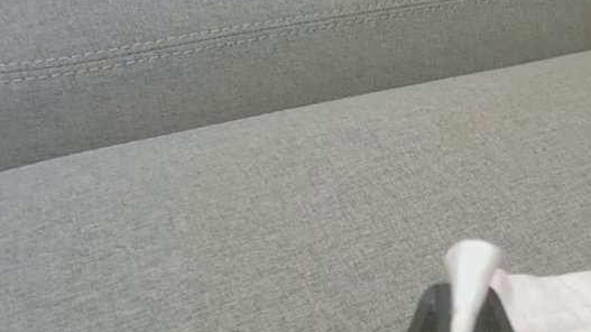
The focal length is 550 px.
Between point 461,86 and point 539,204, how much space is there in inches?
4.09

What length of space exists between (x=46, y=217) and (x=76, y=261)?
1.22 inches

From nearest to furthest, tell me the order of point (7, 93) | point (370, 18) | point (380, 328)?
point (380, 328) < point (7, 93) < point (370, 18)

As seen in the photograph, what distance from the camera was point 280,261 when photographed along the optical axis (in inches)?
8.25

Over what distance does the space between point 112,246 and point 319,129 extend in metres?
0.106

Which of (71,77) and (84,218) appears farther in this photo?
(71,77)

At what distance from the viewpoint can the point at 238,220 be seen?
0.229m

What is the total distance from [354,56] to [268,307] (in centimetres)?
24.0

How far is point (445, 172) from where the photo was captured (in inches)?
9.37

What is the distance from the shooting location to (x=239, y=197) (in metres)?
0.239

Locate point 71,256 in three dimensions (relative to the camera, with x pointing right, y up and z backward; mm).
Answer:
(-78, -34, -222)

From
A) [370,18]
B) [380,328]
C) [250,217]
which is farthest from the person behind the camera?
[370,18]

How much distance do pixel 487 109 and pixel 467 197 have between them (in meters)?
0.073

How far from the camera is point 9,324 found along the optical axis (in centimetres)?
20.3

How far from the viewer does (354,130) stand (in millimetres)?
273

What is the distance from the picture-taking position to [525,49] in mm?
431

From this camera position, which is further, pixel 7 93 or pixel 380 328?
pixel 7 93

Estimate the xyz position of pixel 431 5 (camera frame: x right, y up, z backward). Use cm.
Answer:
(9.7, 11.6, -40.4)

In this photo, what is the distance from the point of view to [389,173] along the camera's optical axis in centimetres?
24.2

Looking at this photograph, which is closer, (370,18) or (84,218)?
(84,218)

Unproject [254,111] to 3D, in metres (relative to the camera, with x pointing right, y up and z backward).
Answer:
(-0.024, 0.034, -0.385)

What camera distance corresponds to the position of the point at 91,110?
1.195 ft

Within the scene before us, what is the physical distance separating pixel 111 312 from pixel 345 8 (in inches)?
10.34
